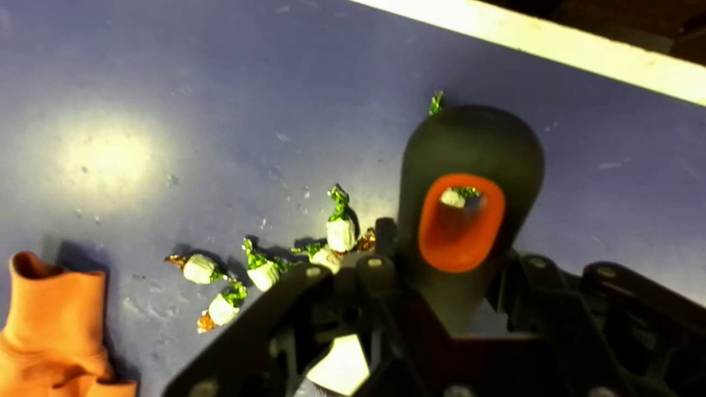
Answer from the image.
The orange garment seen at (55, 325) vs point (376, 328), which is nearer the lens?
Point (376, 328)
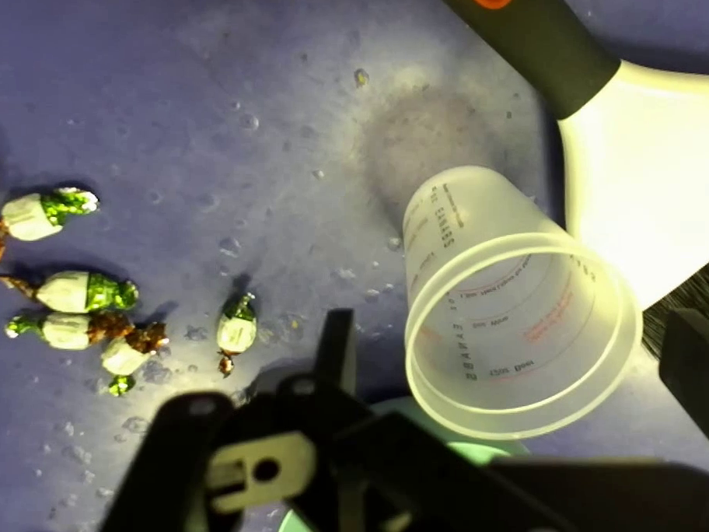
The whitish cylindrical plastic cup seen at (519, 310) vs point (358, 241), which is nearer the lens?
The whitish cylindrical plastic cup seen at (519, 310)
